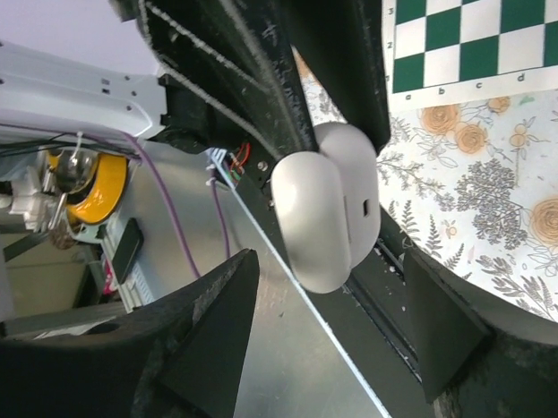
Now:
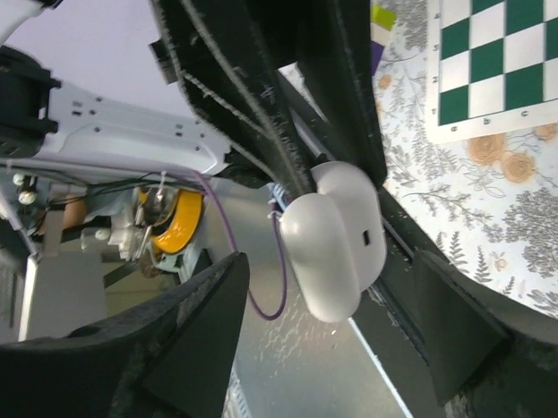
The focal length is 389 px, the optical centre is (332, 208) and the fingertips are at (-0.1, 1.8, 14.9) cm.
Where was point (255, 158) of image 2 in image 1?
[238, 116]
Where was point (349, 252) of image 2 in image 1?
[344, 223]
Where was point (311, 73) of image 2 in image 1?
[298, 19]
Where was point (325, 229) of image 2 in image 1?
[324, 197]
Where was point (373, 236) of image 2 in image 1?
[372, 207]
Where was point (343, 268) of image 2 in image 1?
[336, 239]
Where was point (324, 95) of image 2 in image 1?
[314, 45]
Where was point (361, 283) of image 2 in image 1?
[353, 257]
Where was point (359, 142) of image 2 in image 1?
[362, 100]
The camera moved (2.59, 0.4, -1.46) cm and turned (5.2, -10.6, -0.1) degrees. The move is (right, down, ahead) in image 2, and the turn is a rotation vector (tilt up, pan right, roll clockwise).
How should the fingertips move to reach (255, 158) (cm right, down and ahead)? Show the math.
Match in image 1: (238, 116)
Lens distortion: small
Corrected for the turn = (238, 116) rotated by (-5.2, 10.6, 0.1) degrees = (313, 155)
Parallax in x = 313 − 255 = 58 px
Pixels from centre = 313 − 332 = -19 px
Depth = (focal length × move right − pixels from centre × move ahead) ÷ parallax = (389 × 2.59 − (-19) × (-1.46)) ÷ 58 = (1007.51 − 27.74) ÷ 58 = 979.77 ÷ 58 = 16.9 cm
Right of the camera = (x − centre x) × depth ÷ focal length = (255 − 332) × 16.9 ÷ 389 = -3.3 cm
Down from the camera = (y − centre y) × depth ÷ focal length = (158 − 208) × 16.9 ÷ 389 = -2.2 cm
Offset = (right, down, depth) − fingertips = (-3.3, -2.2, 16.9) − (-0.1, 1.8, 14.9) = (-3.2, -4.0, 2.0) cm
If I closed now, would that point be between the fingertips? no
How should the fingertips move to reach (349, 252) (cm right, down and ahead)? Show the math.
Match in image 1: (344, 223)
Lens distortion: small
Corrected for the turn = (344, 223) rotated by (-5.2, 10.6, 0.1) degrees = (418, 260)
Parallax in x = 418 − 349 = 69 px
Pixels from centre = 418 − 332 = 86 px
Depth = (focal length × move right − pixels from centre × move ahead) ÷ parallax = (389 × 2.59 − 86 × (-1.46)) ÷ 69 = (1007.51 − (-125.56)) ÷ 69 = 1133.07 ÷ 69 = 16.4 cm
Right of the camera = (x − centre x) × depth ÷ focal length = (349 − 332) × 16.4 ÷ 389 = 0.7 cm
Down from the camera = (y − centre y) × depth ÷ focal length = (252 − 208) × 16.4 ÷ 389 = 1.9 cm
Offset = (right, down, depth) − fingertips = (0.7, 1.9, 16.4) − (-0.1, 1.8, 14.9) = (0.8, 0.1, 1.5) cm
If I closed now, would that point be between the fingertips? maybe
